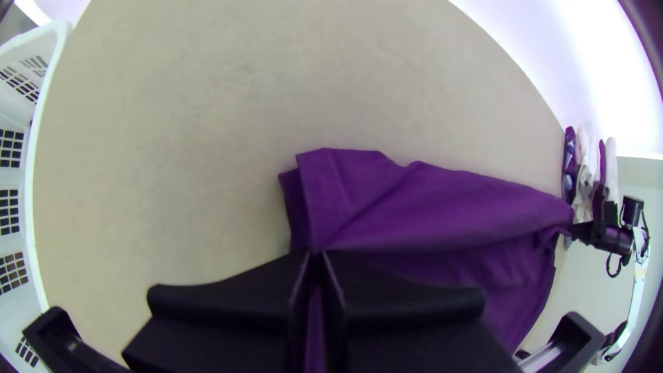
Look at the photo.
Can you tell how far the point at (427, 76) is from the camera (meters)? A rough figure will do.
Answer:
The depth is 0.18 m.
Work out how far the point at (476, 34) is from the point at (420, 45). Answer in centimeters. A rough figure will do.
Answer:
Just about 14 cm.
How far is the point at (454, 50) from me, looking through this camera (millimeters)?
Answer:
Roughly 196 mm.
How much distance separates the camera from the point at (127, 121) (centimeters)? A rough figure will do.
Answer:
It's roughly 12 cm from the lens.
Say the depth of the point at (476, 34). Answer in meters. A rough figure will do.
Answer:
The depth is 0.21 m.
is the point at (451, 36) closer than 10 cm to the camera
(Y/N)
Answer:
N
